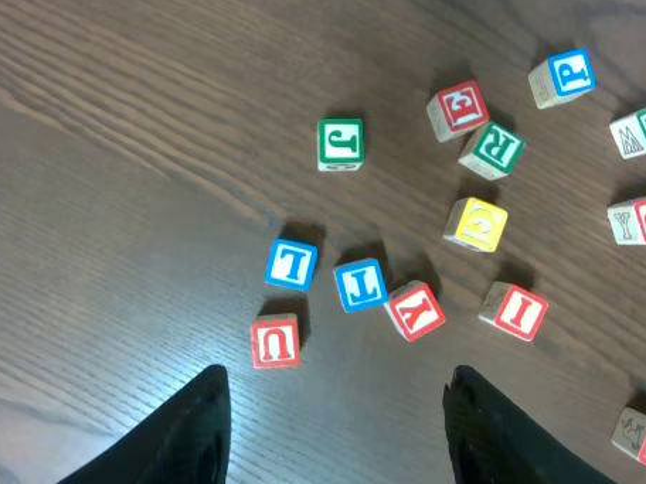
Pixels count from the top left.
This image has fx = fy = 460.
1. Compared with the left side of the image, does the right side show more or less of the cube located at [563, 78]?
more
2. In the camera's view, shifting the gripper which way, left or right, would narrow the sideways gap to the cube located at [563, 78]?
right
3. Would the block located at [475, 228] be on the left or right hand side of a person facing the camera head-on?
left
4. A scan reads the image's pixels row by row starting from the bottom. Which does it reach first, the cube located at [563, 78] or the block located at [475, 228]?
the block
